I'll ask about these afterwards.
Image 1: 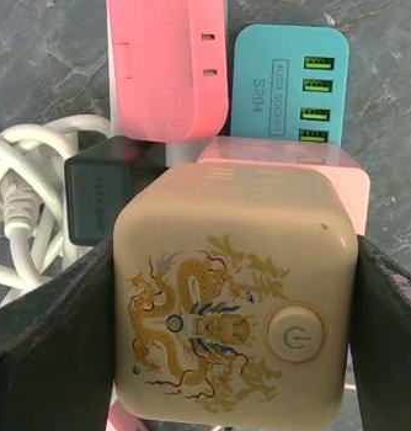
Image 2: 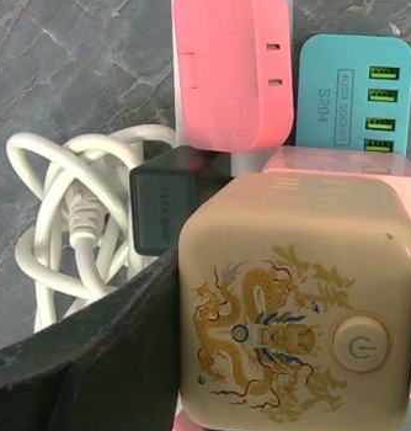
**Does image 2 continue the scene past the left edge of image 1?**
Yes

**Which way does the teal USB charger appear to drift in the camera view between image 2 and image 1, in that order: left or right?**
Left

